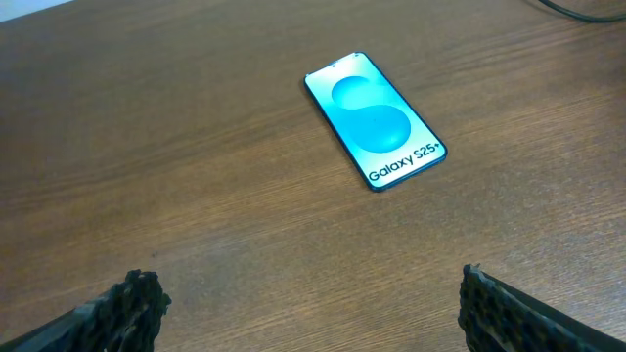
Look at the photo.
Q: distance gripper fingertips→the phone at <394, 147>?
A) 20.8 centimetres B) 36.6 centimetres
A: A) 20.8 centimetres
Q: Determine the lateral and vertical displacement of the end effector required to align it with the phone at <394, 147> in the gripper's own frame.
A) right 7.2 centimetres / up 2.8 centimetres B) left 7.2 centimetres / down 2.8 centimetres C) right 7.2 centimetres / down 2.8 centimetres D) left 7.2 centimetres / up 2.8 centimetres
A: C) right 7.2 centimetres / down 2.8 centimetres
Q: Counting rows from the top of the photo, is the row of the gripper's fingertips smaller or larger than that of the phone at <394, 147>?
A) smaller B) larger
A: B) larger
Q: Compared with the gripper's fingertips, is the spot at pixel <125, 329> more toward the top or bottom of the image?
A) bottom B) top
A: A) bottom
